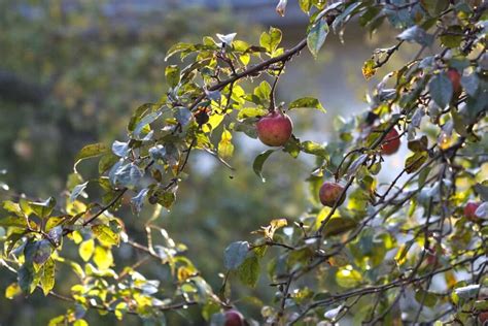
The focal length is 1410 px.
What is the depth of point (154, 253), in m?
2.83
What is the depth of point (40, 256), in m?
2.22
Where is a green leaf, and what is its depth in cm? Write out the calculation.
Pixel: (317, 36)
Edges: (312, 54), (322, 19)
Apparent size = sqrt((322 - 312)^2 + (54 - 19)^2) = 36 px
Physical size ≈ 5.5 cm
Depth = focal length * physical size / apparent size = 1410 * 5.5 / 36 = 215.4 cm
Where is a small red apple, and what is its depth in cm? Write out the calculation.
Pixel: (275, 129)
Edges: (259, 137), (290, 120)
Apparent size = sqrt((290 - 259)^2 + (137 - 120)^2) = 35 px
Physical size ≈ 5.7 cm
Depth = focal length * physical size / apparent size = 1410 * 5.7 / 35 = 229.6 cm
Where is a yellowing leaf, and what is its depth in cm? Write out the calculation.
Pixel: (47, 276)
Edges: (45, 295), (49, 259)
Apparent size = sqrt((49 - 45)^2 + (295 - 259)^2) = 36 px
Physical size ≈ 6.0 cm
Depth = focal length * physical size / apparent size = 1410 * 6.0 / 36 = 235.0 cm
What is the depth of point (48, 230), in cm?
229.4
